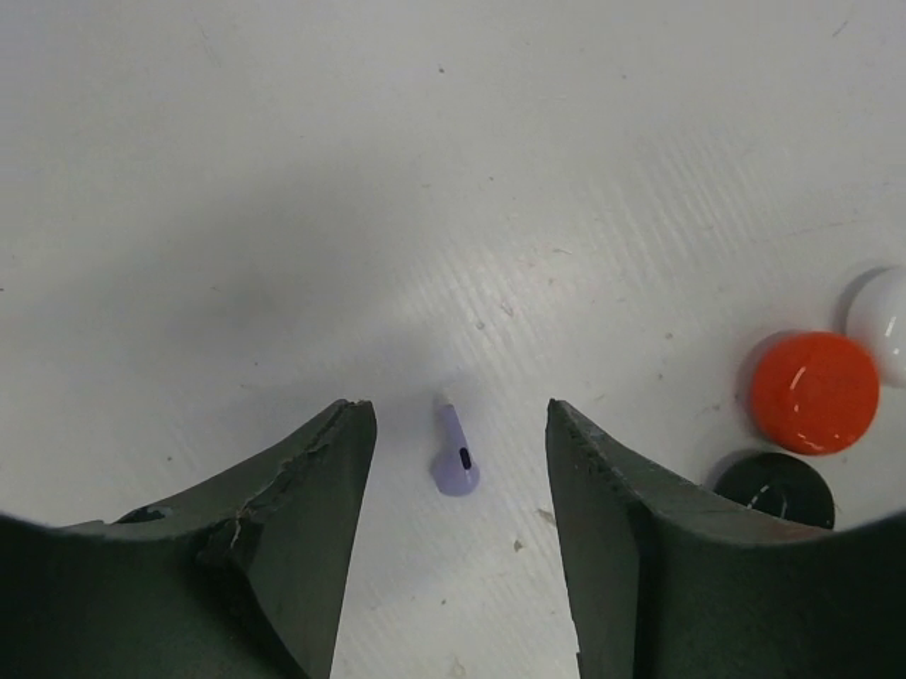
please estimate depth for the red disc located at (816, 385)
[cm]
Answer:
20.7 centimetres
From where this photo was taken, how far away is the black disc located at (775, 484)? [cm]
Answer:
20.8 centimetres
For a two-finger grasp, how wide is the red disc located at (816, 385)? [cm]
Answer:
4.7 centimetres
